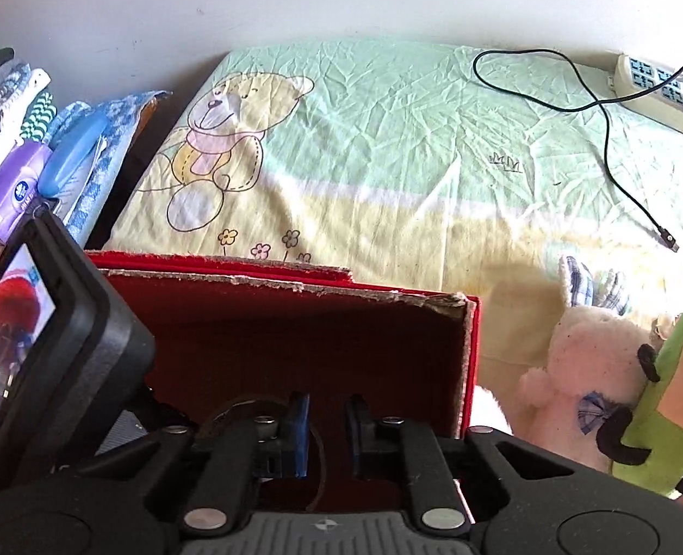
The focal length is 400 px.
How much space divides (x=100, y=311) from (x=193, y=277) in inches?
3.81

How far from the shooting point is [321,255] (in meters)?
0.296

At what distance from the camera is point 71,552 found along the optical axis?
0.038 metres

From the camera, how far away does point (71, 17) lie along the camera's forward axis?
428mm

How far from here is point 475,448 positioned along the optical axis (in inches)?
3.12

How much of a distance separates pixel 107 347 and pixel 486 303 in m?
0.240

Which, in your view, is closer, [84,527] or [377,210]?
[84,527]

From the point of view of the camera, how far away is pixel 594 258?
260 millimetres

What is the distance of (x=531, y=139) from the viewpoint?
32.3 cm

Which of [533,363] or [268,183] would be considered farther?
[268,183]

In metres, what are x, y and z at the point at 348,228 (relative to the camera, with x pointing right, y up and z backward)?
(0.006, 0.037, -0.304)

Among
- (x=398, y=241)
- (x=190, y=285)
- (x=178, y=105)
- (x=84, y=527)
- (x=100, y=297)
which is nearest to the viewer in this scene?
(x=84, y=527)

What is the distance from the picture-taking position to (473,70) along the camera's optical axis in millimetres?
382

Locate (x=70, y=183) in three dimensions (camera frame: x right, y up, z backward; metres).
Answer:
(-0.338, 0.125, -0.422)

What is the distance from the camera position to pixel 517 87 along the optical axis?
36.1cm

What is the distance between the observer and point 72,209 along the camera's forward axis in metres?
0.398

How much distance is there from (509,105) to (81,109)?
2.037 ft

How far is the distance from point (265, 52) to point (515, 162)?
341 millimetres

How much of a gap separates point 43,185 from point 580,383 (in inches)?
22.92

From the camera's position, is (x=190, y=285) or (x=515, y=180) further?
(x=515, y=180)

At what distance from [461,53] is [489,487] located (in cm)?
45.9

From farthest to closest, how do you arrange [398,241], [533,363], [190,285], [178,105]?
[178,105] → [398,241] → [533,363] → [190,285]

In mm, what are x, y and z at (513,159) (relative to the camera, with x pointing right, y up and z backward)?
(145, 101, -315)
